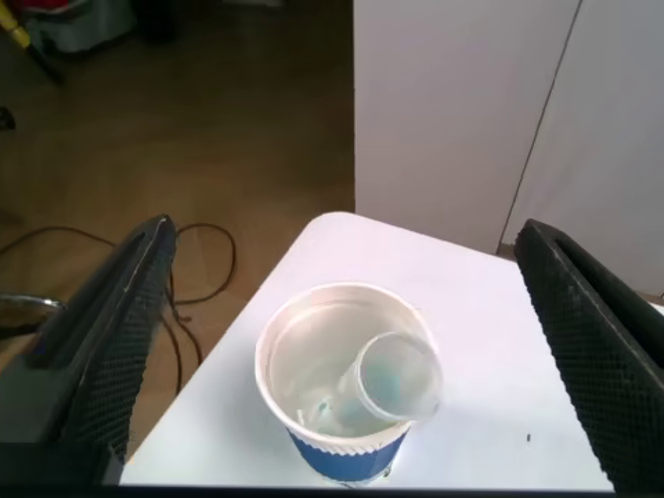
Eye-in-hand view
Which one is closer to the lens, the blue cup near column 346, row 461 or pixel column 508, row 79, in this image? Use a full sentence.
Between pixel column 508, row 79 and the blue cup near column 346, row 461, the nearer to the camera turns out to be the blue cup near column 346, row 461.
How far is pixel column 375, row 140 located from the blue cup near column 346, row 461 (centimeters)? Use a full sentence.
The estimated distance from the blue cup near column 346, row 461 to pixel column 375, row 140 is 93.0 centimeters.
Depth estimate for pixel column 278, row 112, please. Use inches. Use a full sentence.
The distance from the camera to pixel column 278, row 112 is 78.3 inches.
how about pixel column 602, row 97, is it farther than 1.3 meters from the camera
no
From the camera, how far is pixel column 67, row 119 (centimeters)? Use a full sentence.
From the viewpoint of this photo, pixel column 67, row 119 is 207.7 centimeters away.
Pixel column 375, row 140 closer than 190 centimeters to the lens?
yes
